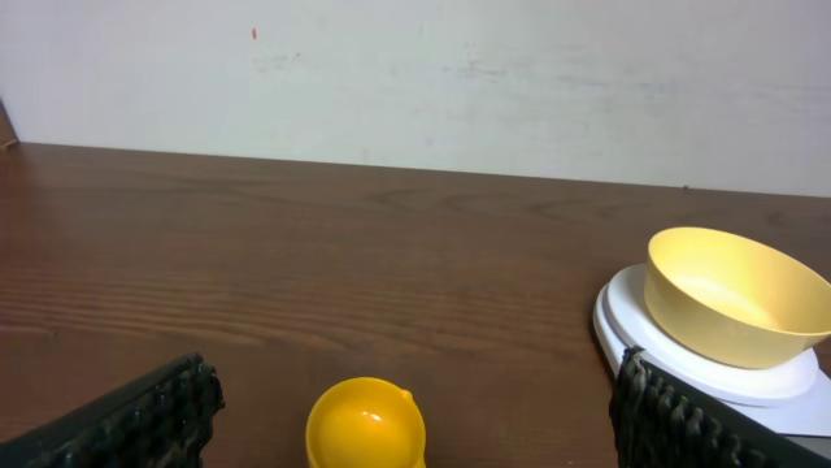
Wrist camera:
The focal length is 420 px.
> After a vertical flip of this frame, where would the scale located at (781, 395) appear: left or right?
right
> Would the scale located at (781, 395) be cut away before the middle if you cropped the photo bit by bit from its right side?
yes
